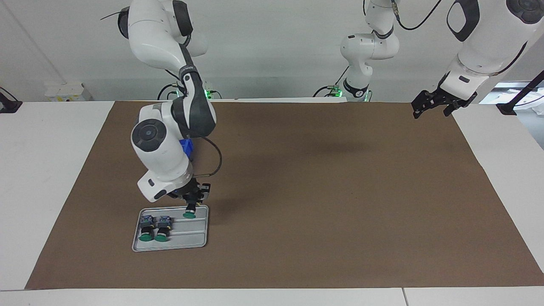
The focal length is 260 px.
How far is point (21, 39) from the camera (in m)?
1.572
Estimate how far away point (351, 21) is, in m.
1.580
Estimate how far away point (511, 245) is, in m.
0.879
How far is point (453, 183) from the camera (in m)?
1.009
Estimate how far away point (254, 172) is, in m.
1.016
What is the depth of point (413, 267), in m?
0.822
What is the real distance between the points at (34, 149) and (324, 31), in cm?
158.5
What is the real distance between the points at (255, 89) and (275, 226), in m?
1.313
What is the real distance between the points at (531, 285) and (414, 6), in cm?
144.1
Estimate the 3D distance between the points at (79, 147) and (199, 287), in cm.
76.9
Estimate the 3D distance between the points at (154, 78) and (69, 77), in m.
0.567
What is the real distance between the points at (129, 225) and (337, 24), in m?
1.526
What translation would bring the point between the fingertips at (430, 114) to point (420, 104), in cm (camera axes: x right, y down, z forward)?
-7.0, -1.7, -7.0
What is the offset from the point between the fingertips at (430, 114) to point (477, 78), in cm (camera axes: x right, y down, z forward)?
-2.1, -5.0, -20.0
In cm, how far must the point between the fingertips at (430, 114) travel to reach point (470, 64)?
22.5
